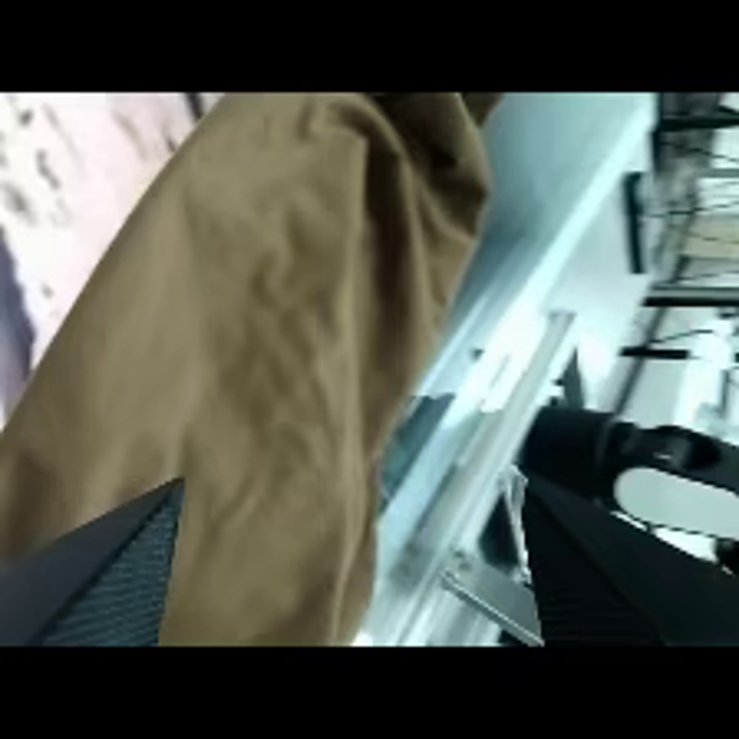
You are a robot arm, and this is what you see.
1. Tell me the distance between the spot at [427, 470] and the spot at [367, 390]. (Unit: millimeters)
About 100 mm, straight-line.
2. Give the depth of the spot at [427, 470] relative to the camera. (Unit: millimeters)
Depth: 611 mm.
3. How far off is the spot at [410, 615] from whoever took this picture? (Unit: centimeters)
Depth: 60.0 cm.
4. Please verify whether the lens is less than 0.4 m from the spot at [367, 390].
No
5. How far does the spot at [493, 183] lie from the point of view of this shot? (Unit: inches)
Somewhere near 26.5 in.
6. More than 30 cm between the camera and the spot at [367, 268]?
Yes
